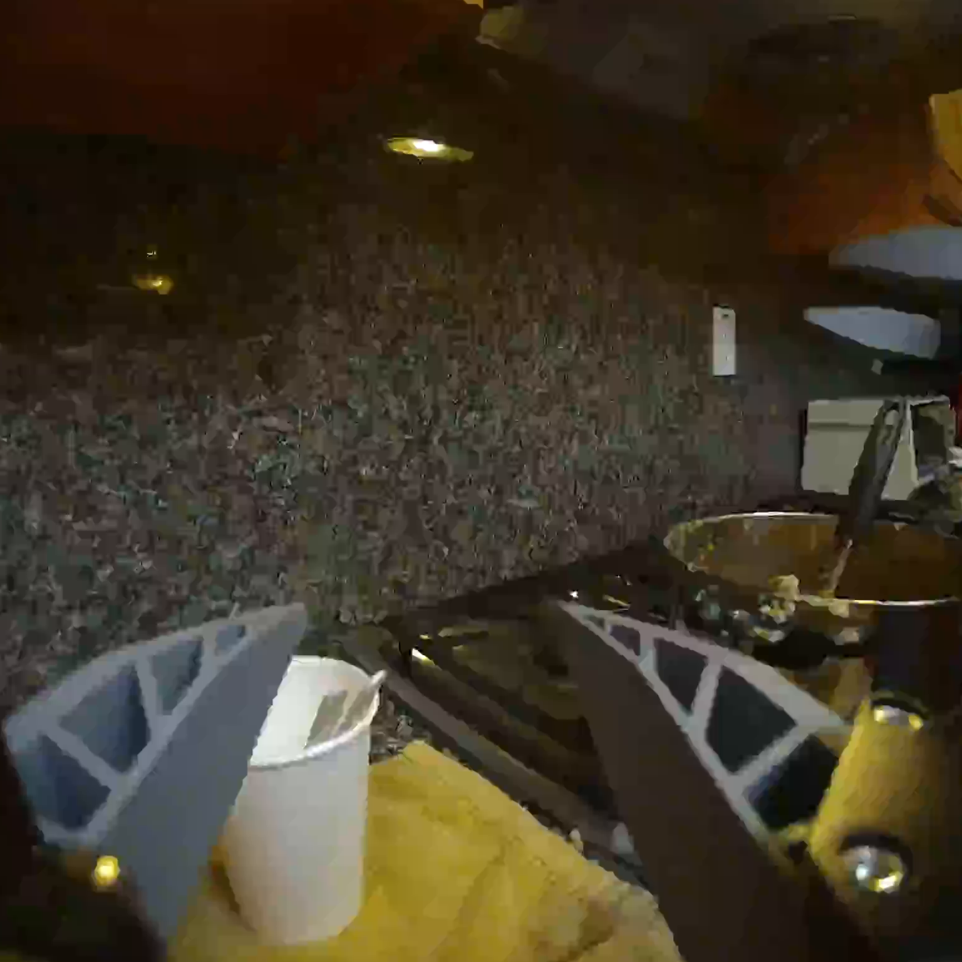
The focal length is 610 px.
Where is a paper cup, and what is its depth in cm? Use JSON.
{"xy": [297, 826], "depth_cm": 22.5}
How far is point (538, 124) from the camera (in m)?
0.72
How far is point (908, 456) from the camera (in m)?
1.02
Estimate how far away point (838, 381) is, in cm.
129.8
